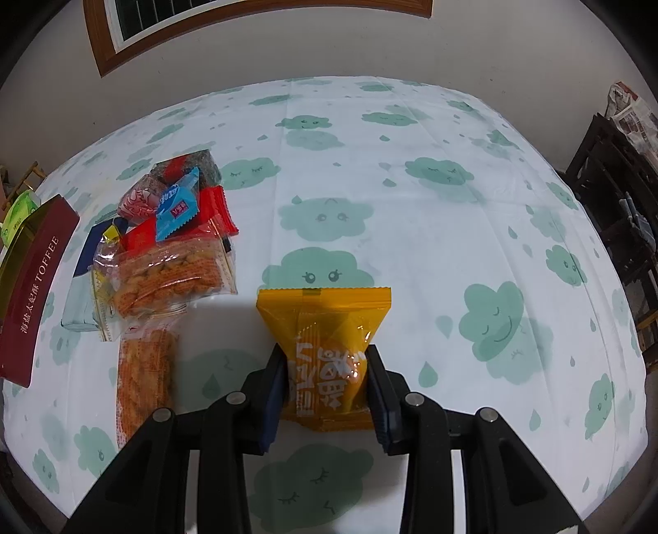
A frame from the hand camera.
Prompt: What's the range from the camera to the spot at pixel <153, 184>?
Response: Estimated at 6.3 in.

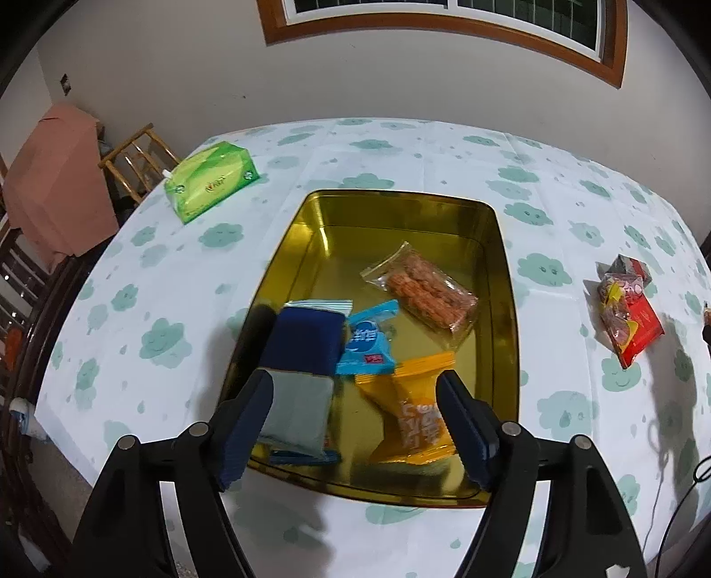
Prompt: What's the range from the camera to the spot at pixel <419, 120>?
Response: Estimated at 17.8 in.

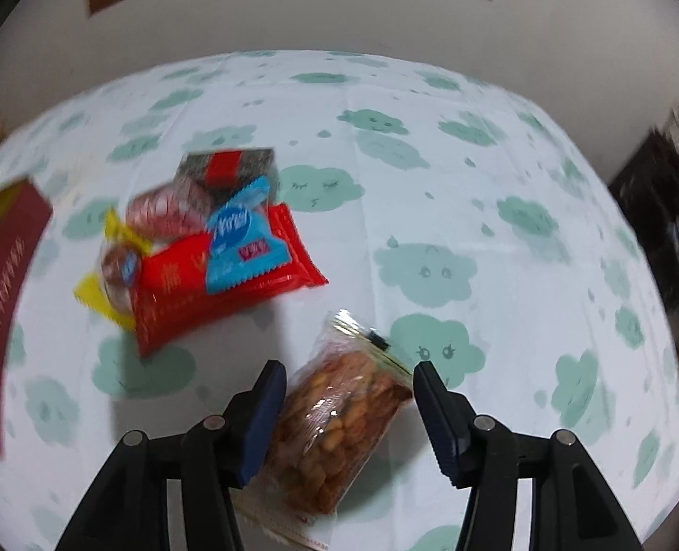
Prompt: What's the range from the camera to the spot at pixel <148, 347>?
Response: Estimated at 4.9 in.

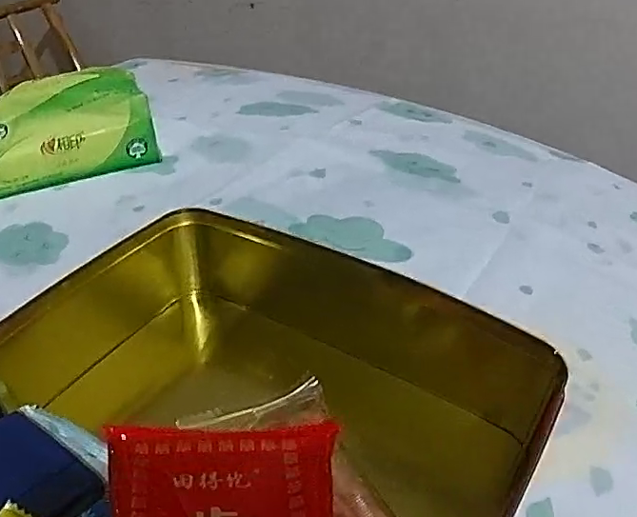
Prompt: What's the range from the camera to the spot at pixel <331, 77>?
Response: Estimated at 51.4 in.

